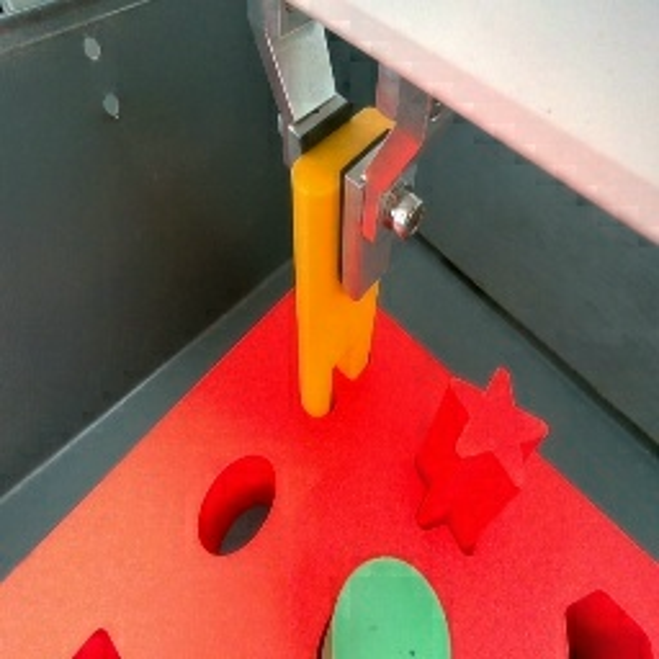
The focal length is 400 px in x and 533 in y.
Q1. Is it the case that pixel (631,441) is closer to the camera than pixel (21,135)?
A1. No

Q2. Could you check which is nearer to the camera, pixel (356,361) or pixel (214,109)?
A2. Pixel (356,361)

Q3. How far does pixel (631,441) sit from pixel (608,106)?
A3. 25.7 cm

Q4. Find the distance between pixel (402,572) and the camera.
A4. 11.7 cm

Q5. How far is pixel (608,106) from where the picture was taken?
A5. 6.1 cm

